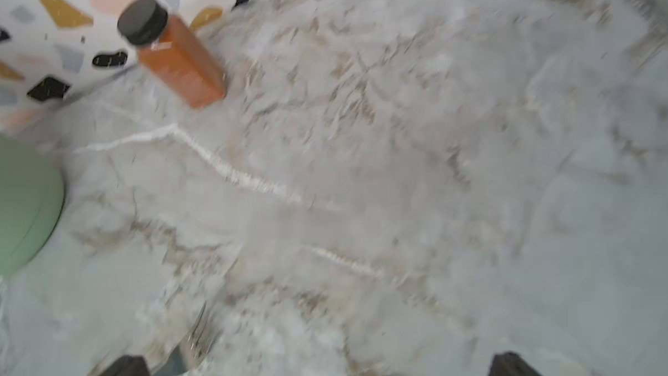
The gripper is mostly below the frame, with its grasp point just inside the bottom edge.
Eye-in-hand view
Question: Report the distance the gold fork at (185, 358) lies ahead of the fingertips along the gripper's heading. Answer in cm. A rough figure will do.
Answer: 13 centimetres

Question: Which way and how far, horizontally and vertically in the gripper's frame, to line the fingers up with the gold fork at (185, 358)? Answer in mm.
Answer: 106 millimetres to the left and 168 millimetres down

